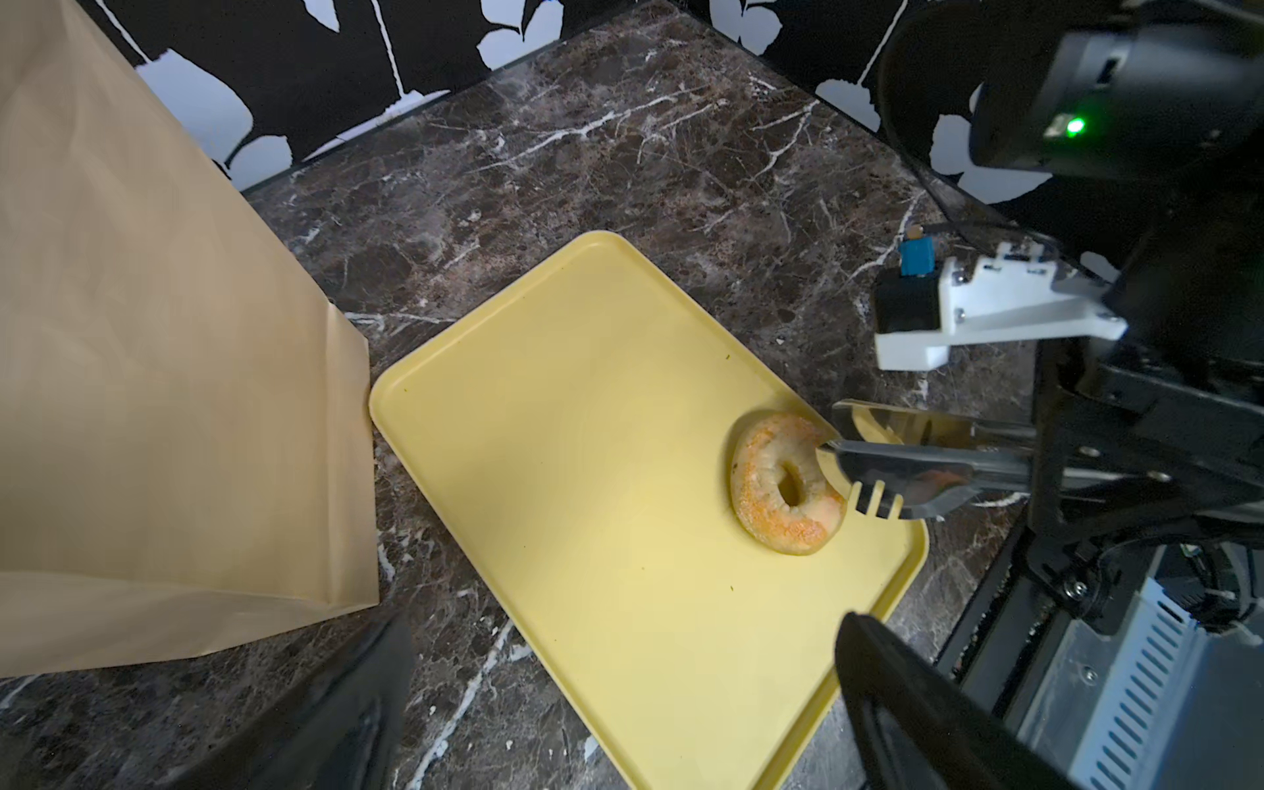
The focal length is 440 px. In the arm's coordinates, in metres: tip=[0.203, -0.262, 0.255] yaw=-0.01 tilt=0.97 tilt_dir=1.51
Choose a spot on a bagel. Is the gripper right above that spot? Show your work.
Bagel: at (787, 505)
Spot straight below the gripper: (602, 639)
Gap right in the picture ≈ 0.138 m
Gap up in the picture ≈ 0.083 m
Picture right, in the arm's axes = (cos(yaw), sin(yaw)) = (cos(-0.01), sin(-0.01)) = (1.000, -0.010)
Picture up, in the arm's axes = (-sin(yaw), cos(yaw)) = (0.010, 1.000)
Move = gap right · picture right + gap up · picture up = 0.138 · (1.000, -0.010) + 0.083 · (0.010, 1.000) = (0.139, 0.082) m
Goal = tip + move = (0.203, -0.262) + (0.139, 0.082) = (0.342, -0.180) m
Distance to move = √(0.139² + 0.082²) = 0.161 m
Lined up (within 0.02 m)? 0.161 ≥ 0.02, so no
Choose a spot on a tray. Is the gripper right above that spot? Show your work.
Tray: at (559, 421)
Spot straight below the gripper: (602, 639)
Gap right in the picture ≈ -0.039 m
Gap up in the picture ≈ 0.151 m
Picture right, in the arm's axes = (cos(yaw), sin(yaw)) = (cos(-0.01), sin(-0.01)) = (1.000, -0.010)
Picture up, in the arm's axes = (-sin(yaw), cos(yaw)) = (0.010, 1.000)
Move = gap right · picture right + gap up · picture up = -0.039 · (1.000, -0.010) + 0.151 · (0.010, 1.000) = (-0.037, 0.151) m
Goal = tip + move = (0.203, -0.262) + (-0.037, 0.151) = (0.166, -0.111) m
Distance to move = √((-0.037)² + 0.151²) = 0.155 m
Lined up (within 0.02 m)? 0.155 ≥ 0.02, so no
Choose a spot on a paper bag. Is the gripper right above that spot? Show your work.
Paper bag: at (186, 440)
Spot straight below the gripper: (602, 639)
Gap right in the picture ≈ -0.176 m
Gap up in the picture ≈ 0.068 m
Picture right, in the arm's axes = (cos(yaw), sin(yaw)) = (cos(-0.01), sin(-0.01)) = (1.000, -0.010)
Picture up, in the arm's axes = (-sin(yaw), cos(yaw)) = (0.010, 1.000)
Move = gap right · picture right + gap up · picture up = -0.176 · (1.000, -0.010) + 0.068 · (0.010, 1.000) = (-0.175, 0.070) m
Goal = tip + move = (0.203, -0.262) + (-0.175, 0.070) = (0.028, -0.192) m
Distance to move = √((-0.175)² + 0.070²) = 0.188 m
Lined up (within 0.02 m)? 0.188 ≥ 0.02, so no
